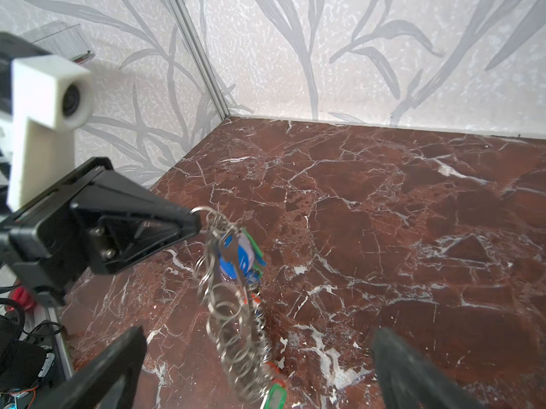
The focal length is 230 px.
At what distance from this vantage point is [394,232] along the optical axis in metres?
0.37

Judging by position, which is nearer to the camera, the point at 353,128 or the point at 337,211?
the point at 337,211

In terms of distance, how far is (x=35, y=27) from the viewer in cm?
47.5

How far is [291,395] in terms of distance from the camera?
27.0 centimetres

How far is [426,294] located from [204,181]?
515 millimetres

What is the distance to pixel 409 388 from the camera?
2.95 inches

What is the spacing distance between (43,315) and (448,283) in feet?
2.45

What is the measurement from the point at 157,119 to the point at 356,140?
606 mm

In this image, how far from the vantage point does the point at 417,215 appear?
375 mm

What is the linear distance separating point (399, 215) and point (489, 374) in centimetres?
19.9

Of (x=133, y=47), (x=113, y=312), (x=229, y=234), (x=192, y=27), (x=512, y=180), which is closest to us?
(x=229, y=234)

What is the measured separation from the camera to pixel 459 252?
0.32 metres

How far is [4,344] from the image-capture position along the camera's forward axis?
0.31 meters

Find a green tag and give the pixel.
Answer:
(275,393)

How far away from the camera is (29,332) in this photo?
0.45m

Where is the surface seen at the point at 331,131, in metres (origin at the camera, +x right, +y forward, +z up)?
(0.142, 0.587, 0.170)

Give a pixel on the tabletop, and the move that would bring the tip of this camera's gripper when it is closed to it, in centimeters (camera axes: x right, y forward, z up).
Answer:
(397, 248), offset (18.7, 25.6, -0.9)

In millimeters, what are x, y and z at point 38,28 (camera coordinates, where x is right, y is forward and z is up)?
(-525, 478, 370)

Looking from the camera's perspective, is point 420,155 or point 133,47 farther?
point 133,47
